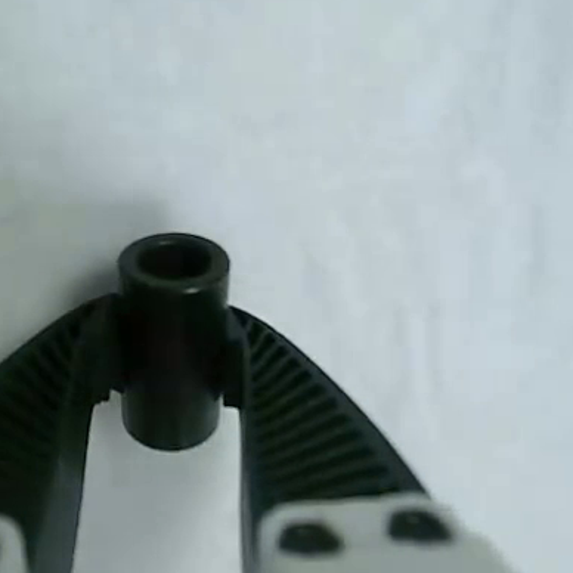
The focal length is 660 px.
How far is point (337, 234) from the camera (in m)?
0.125
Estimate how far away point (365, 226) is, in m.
0.125
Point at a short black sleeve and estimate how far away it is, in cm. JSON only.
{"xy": [176, 392], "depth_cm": 11.7}
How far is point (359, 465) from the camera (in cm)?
8.8
